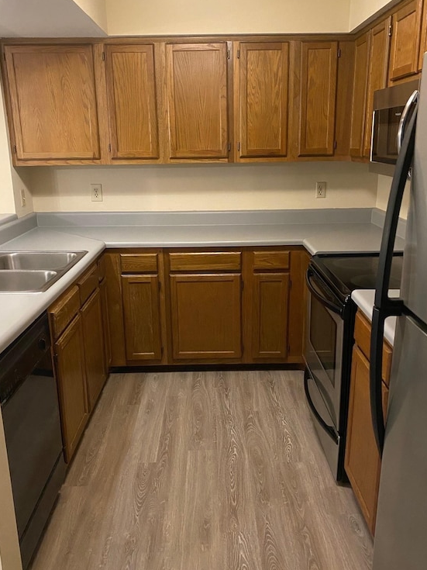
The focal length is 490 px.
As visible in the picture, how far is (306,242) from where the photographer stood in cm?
292

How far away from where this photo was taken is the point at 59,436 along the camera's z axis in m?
2.09

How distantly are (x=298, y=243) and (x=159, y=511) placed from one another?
1.70 meters

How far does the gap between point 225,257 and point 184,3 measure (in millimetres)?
1520

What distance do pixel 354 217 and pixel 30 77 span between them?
2271mm

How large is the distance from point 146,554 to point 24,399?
73cm

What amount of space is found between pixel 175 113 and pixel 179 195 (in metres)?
0.59

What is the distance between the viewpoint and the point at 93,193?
3.42 meters

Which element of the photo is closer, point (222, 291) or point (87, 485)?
point (87, 485)

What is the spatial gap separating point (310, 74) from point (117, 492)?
2530 millimetres

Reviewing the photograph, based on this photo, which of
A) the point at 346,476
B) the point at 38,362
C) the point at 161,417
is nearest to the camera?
the point at 38,362

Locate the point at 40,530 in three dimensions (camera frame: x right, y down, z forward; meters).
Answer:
(-0.65, 0.92, 1.86)

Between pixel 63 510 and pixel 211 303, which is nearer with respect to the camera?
pixel 63 510

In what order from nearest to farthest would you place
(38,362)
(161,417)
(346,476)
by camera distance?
1. (38,362)
2. (346,476)
3. (161,417)

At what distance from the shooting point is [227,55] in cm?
295

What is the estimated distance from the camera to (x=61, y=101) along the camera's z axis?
2.98m

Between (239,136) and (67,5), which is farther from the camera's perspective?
(239,136)

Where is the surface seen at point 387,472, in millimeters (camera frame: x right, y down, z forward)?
(452, 486, 1275)

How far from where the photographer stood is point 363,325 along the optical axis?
180 centimetres

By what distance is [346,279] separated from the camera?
2148mm

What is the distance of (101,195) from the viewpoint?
3.42m

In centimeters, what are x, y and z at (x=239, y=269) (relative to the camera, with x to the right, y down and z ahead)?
(16, -10, 304)

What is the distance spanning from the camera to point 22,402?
1.69 metres
